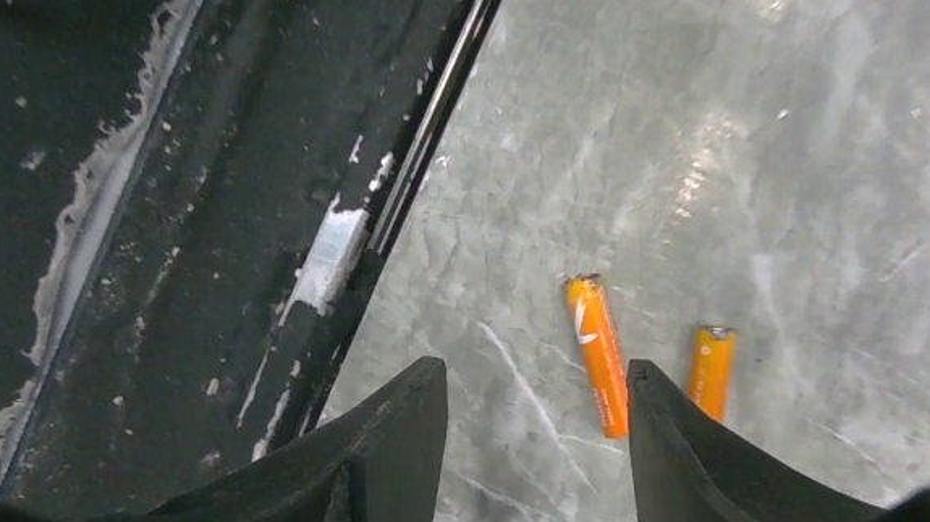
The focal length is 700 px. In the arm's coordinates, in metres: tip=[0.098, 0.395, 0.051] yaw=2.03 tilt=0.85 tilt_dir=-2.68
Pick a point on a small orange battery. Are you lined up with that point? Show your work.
Small orange battery: at (596, 336)
Going straight down, the gripper lands at: (539, 355)
Offset right in the picture: about 0.015 m
Offset up in the picture: about 0.006 m
Picture right, in the arm's axes = (cos(yaw), sin(yaw)) = (cos(2.03), sin(2.03)) = (-0.443, 0.896)
Picture up, in the arm's axes = (-sin(yaw), cos(yaw)) = (-0.896, -0.443)
Move = offset right * picture right + offset up * picture up = 0.015 * (-0.443, 0.896) + 0.006 * (-0.896, -0.443) = (-0.012, 0.011) m
Target = tip + move = (0.098, 0.395) + (-0.012, 0.011) = (0.086, 0.406) m
Distance to move = sqrt((-0.012)^2 + 0.011^2) = 0.016 m
Lined up (within 0.02 m)? 0.016 < 0.02, so yes
